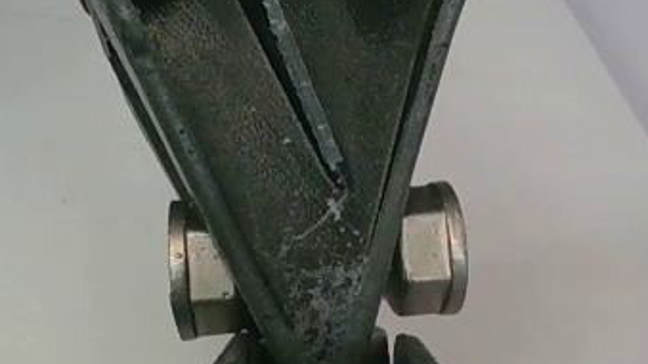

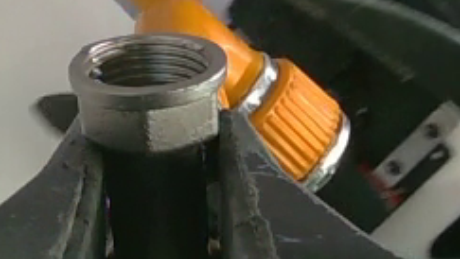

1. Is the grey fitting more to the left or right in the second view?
left
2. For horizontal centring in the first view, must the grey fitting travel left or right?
left
